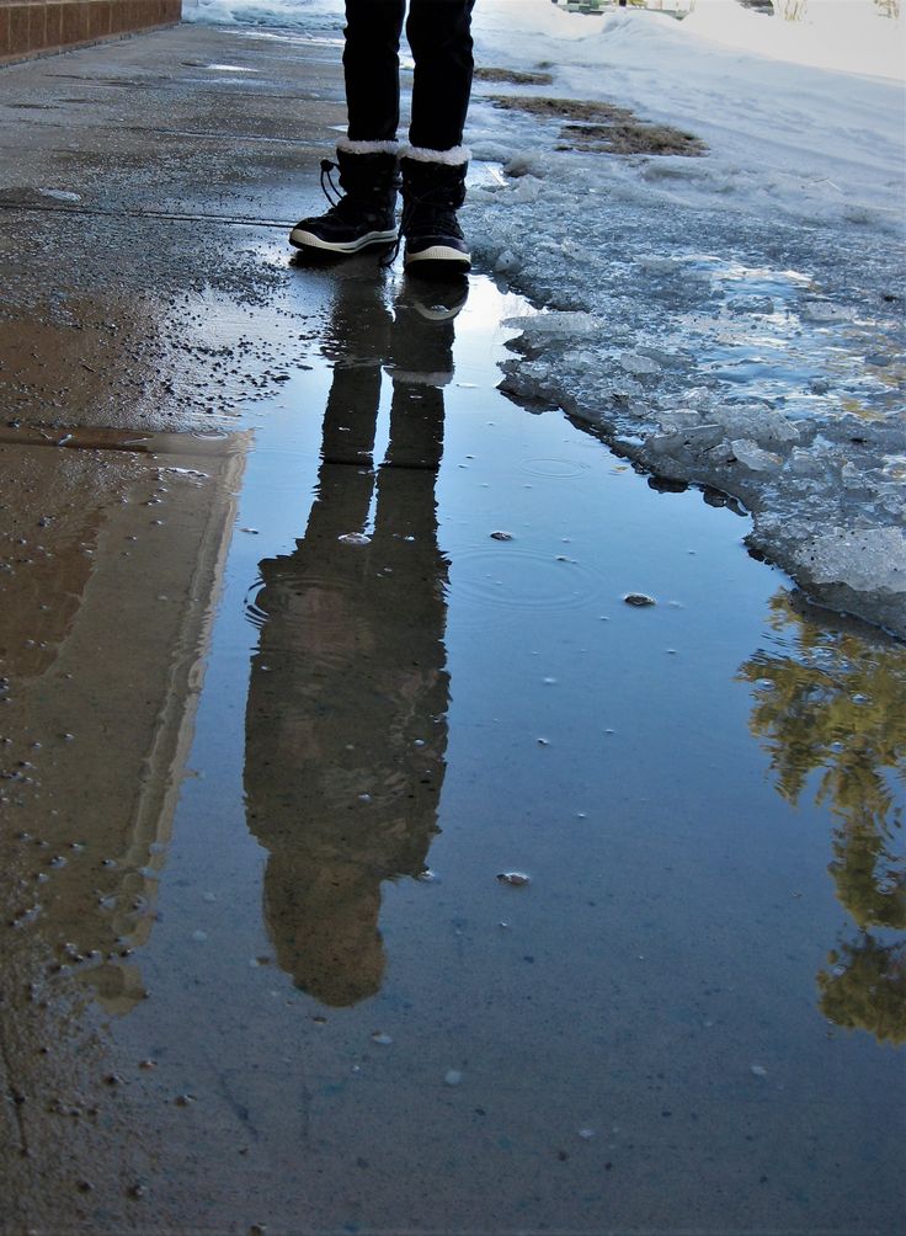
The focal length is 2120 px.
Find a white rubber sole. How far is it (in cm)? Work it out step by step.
Pixel: (340, 246)
Endpoints: (289, 241), (394, 241)
Apparent span = 394 − 289 = 105 px
Physical span ≈ 19.2 cm
Depth = focal length × physical span ÷ apparent span = 2120 × 19.2 ÷ 105 = 387.7 cm
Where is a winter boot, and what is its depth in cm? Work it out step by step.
Pixel: (433, 216)
Endpoints: (431, 150), (435, 275)
Apparent span = √((435 − 431)² + (275 − 150)²) = 125 px
Physical span ≈ 22.9 cm
Depth = focal length × physical span ÷ apparent span = 2120 × 22.9 ÷ 125 = 388.4 cm
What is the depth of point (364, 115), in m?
4.009
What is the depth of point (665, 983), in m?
2.156
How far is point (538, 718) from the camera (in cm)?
242.3
